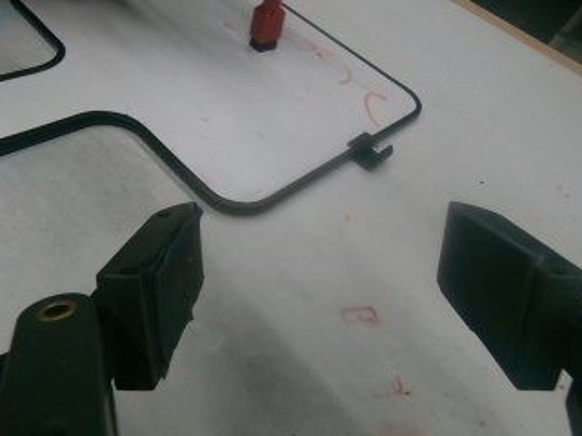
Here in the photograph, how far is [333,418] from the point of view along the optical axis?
0.12 meters

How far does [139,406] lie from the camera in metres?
0.11

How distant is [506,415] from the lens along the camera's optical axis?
5.37 inches

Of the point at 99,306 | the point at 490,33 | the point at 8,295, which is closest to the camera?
the point at 99,306

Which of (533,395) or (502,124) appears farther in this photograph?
(502,124)

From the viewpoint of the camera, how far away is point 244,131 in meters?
0.19

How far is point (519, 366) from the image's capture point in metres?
0.08

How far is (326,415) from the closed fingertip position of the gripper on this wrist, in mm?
56

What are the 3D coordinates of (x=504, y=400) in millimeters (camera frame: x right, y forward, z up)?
(76, 140, -65)

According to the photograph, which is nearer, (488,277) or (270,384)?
(488,277)

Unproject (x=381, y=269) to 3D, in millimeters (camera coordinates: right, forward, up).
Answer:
(37, 163, -21)

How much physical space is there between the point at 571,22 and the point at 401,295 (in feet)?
5.51

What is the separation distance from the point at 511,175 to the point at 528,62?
177mm

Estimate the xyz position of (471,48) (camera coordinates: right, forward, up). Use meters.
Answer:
(0.152, 0.331, 0.143)

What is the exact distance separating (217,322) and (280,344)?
0.02 meters

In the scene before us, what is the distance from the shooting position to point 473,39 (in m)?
0.34

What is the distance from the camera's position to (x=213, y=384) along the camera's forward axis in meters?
0.12

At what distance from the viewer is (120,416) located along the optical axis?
0.357 ft

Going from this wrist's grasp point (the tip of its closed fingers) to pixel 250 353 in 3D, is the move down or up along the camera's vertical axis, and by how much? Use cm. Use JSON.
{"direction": "down", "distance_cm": 3.8}

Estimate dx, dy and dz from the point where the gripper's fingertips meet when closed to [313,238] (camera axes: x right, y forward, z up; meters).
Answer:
(0.001, 0.052, -0.002)

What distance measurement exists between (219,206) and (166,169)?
2.9cm

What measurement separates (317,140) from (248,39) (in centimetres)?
9.4

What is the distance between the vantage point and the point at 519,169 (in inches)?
9.21

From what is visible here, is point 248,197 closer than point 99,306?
No

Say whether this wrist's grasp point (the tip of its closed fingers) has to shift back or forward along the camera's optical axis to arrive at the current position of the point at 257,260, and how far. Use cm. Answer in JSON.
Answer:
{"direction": "forward", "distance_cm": 3.9}

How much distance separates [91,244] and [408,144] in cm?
16.8

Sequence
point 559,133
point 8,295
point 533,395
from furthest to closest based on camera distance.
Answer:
point 559,133 > point 533,395 > point 8,295
